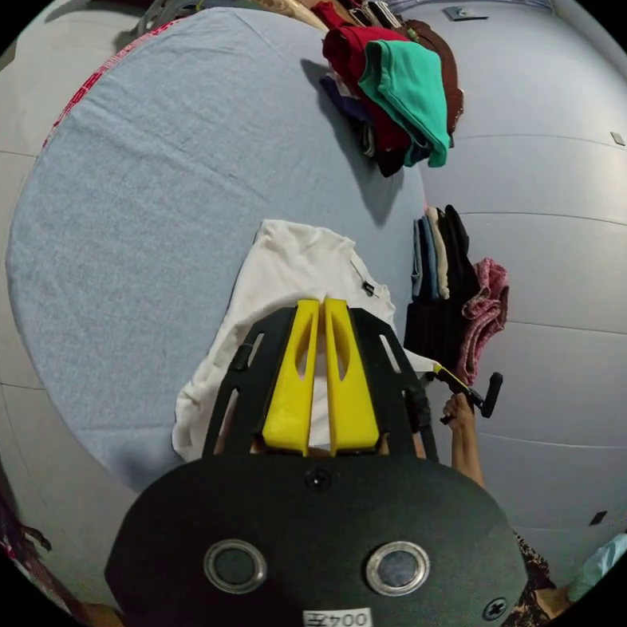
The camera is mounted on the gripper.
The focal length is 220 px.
Order the shirt located at (x=282, y=290) and the blue cloth located at (x=155, y=195) by distance to the camera: which is closest? the blue cloth
is pixel (x=164, y=154) closer than 10 cm to the camera no
Give me the range from the camera to pixel (x=203, y=280). ~21.4 cm
what is distance between the shirt located at (x=282, y=290) and the blue cloth located at (x=155, y=195) ~18.2 cm
Quick one: depth of pixel (x=476, y=322)? ~63.9 cm
Is pixel (x=229, y=349) nearer than 11 cm to the camera or not? no
depth check: pixel (x=344, y=159) beyond pixel (x=277, y=238)? yes
Checking: how far is pixel (x=414, y=137) from my camera right now? ~32.5 cm
